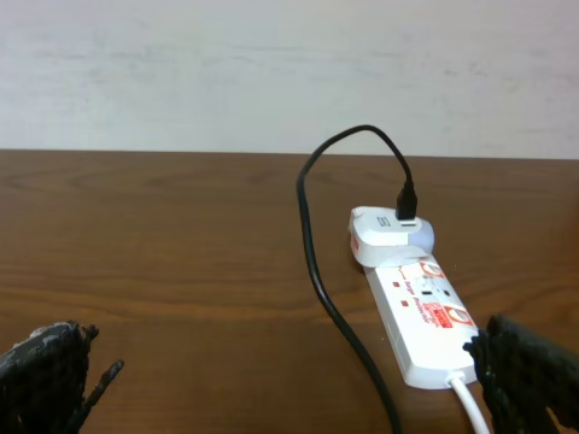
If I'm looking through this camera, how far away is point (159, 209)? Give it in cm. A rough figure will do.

It's 45 centimetres away.

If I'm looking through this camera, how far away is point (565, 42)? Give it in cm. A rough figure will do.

It's 56 centimetres away.

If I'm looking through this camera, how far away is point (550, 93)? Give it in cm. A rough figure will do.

It's 60 centimetres away.

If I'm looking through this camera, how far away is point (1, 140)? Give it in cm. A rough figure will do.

It's 58 centimetres away.

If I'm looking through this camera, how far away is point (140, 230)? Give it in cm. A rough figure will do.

It's 41 centimetres away.

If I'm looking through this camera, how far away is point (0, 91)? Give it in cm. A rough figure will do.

It's 54 centimetres away.

